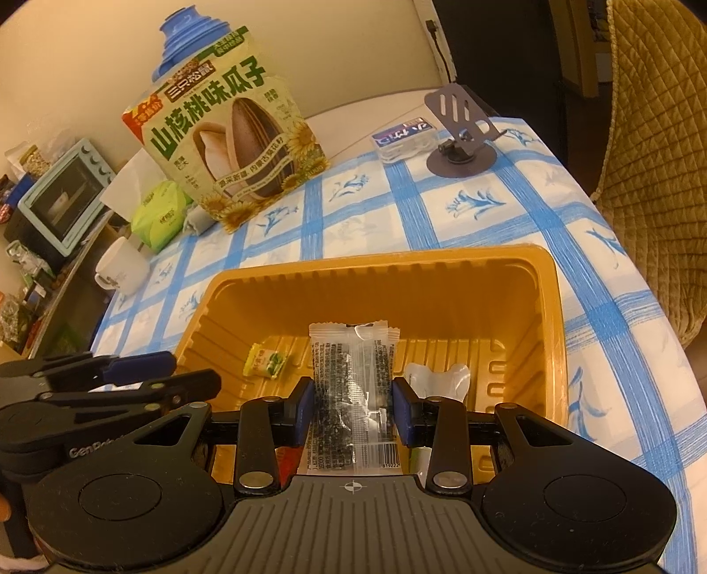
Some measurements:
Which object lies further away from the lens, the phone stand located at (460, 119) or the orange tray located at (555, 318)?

phone stand

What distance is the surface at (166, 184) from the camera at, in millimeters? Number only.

544

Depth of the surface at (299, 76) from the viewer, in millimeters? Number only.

869

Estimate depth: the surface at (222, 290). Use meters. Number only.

0.280

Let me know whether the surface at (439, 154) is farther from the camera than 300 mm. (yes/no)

Yes

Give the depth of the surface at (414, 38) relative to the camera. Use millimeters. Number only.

773

